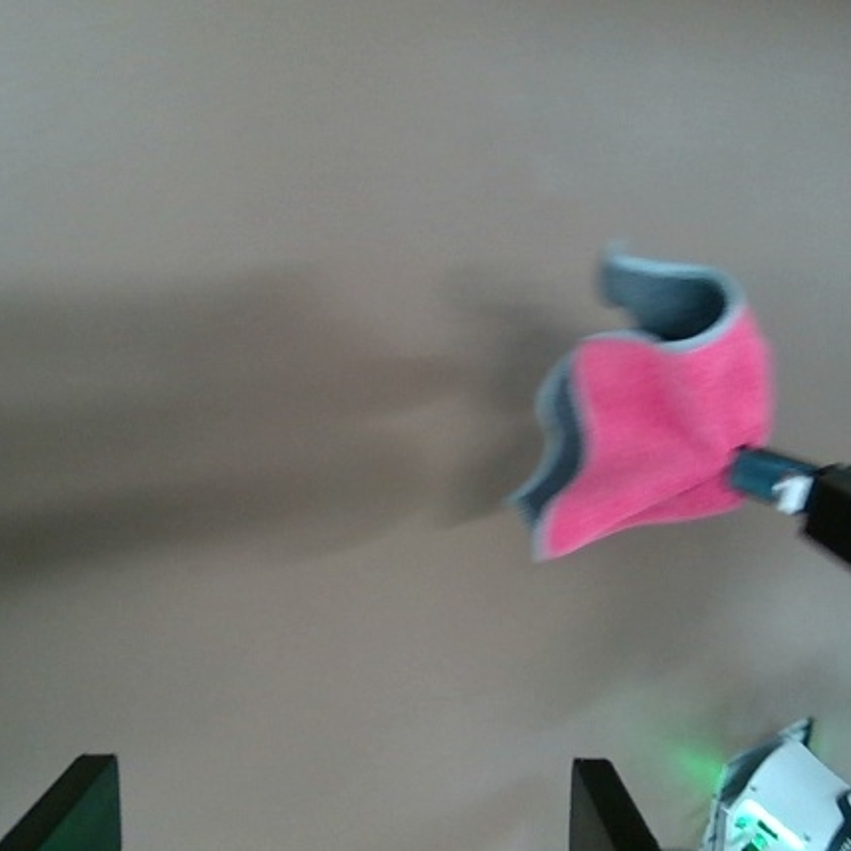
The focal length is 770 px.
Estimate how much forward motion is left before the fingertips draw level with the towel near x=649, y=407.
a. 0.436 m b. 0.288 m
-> b.
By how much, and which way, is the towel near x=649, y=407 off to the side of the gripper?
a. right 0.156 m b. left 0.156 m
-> a.
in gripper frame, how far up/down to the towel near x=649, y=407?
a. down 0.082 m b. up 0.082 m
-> b.
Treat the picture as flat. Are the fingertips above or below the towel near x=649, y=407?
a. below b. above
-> a.
